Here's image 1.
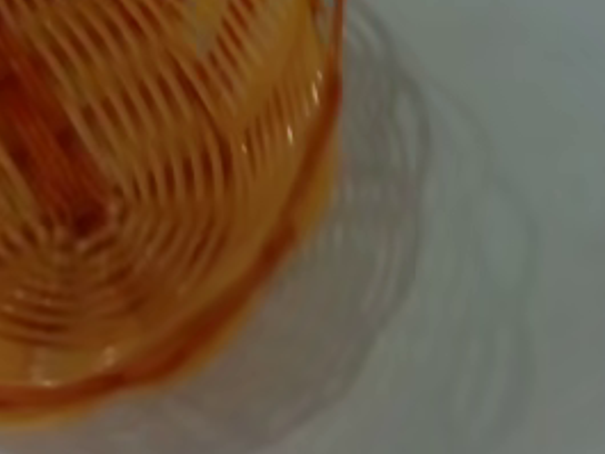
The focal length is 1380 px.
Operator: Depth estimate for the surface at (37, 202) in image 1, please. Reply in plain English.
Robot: Its depth is about 29.4 cm.
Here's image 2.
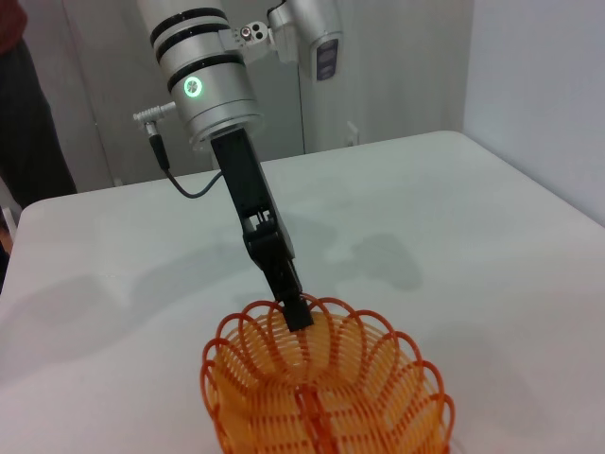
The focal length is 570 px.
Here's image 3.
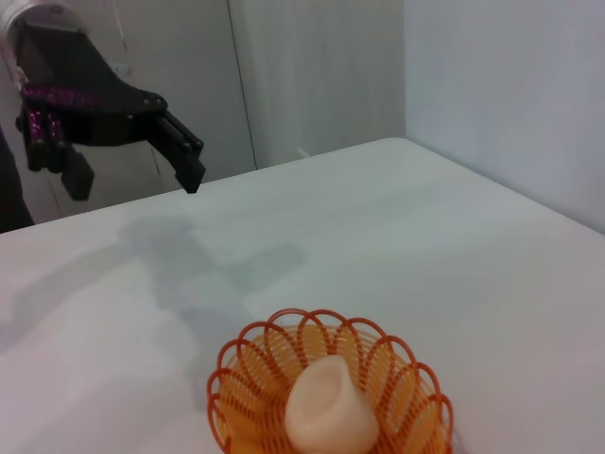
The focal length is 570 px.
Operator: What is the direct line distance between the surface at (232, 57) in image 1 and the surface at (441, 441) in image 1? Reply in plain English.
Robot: That's roughly 9.4 cm.
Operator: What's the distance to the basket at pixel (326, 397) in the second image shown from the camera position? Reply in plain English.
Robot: Maybe 40.2 cm.
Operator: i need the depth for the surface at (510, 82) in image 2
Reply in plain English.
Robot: It's 72.1 cm away.
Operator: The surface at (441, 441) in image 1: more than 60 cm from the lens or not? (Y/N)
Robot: N
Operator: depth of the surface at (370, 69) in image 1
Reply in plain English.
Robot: The camera is 33.0 cm from the surface at (370, 69) in image 1.
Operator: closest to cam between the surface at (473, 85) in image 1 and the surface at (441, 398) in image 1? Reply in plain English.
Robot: That would be the surface at (441, 398) in image 1.
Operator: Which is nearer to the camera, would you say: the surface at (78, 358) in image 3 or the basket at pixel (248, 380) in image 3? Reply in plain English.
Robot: I'd say the basket at pixel (248, 380) in image 3.
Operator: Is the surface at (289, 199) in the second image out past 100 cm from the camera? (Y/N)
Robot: N
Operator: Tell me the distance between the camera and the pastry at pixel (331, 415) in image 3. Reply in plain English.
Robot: About 34.5 cm.
